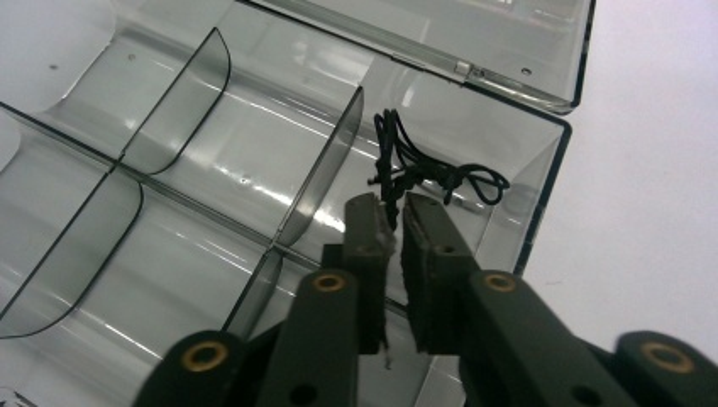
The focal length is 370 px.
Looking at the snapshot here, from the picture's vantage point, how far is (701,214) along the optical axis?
0.13 m

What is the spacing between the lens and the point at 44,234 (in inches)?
5.32

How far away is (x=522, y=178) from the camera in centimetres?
13.5

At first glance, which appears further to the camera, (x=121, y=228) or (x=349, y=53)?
(x=349, y=53)

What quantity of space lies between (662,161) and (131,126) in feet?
0.69

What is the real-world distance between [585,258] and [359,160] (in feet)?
0.29

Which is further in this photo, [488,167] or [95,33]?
[95,33]

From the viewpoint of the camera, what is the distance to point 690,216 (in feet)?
0.44

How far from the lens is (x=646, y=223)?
0.435 ft

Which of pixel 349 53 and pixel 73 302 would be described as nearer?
pixel 73 302

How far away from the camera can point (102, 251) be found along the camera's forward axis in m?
0.13

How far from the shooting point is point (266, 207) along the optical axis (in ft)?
0.44

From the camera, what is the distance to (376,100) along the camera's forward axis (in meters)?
0.15

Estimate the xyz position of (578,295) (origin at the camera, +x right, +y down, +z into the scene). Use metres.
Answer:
(0.075, 0.032, 0.125)

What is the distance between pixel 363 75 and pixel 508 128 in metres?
0.06

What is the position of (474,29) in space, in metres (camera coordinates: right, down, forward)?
(0.052, -0.077, 0.162)
